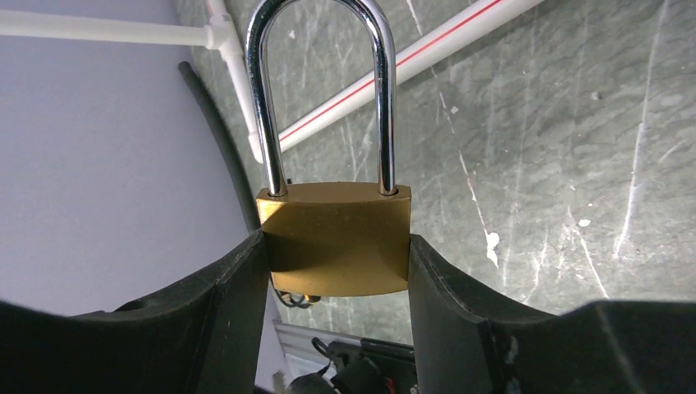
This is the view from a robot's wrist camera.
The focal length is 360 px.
Say whether point [130, 153] sits closer to the lens than point [428, 186] does.
No.

What's the 3D distance point [130, 153] to point [99, 304]? Measure in centimeters. Number only.
26.0

What distance is point [99, 304] from the camera at? Measure in centimeters. Number only.
57.0

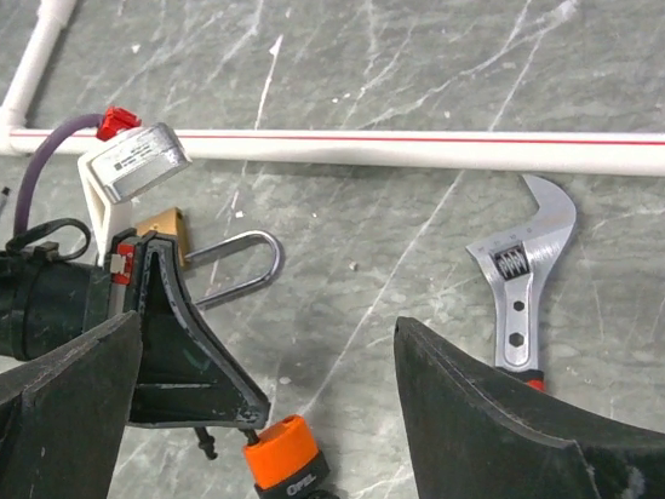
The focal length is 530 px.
Say whether point [482, 468] sits closer to the lens than point [584, 263] does.
Yes.

What's the 3D distance point [102, 99] to point [584, 263]? Measure in centimeters. Number only.
47.9

What distance is point [125, 389] from the camera at? Measure in centimeters. Number only.
13.2

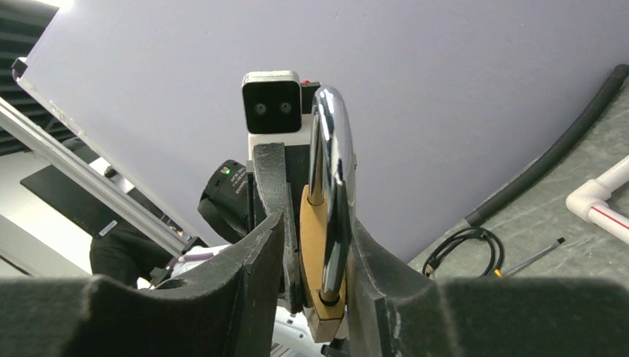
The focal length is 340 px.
Say whether point [287, 339] sits closer to the lens than point [352, 42] does.
Yes.

What's the 3D distance point [368, 122] to point [287, 339]? Measure in centimeters. Number only.
40.8

What distance is point [121, 25] from the camera at? Measure in centimeters. Number only.
66.6

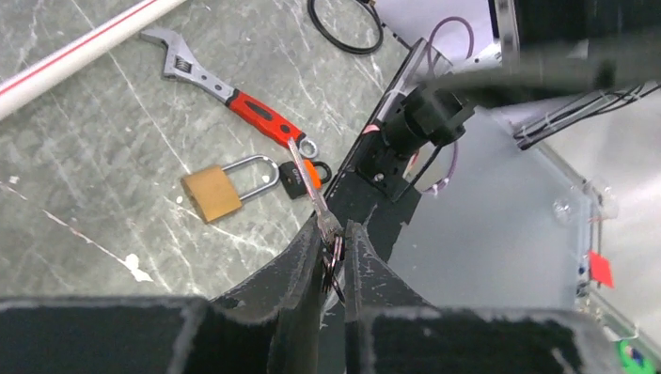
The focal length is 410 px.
Say whether point [651, 346] sits closer to the lens than point [613, 7] does.
No.

What's the 3D distance point [212, 60] to point [651, 346]? Measure in centimeters. Number only.
94.1

What distance is point [650, 311] from the camera at? Measure in centimeters. Number only.
146.3

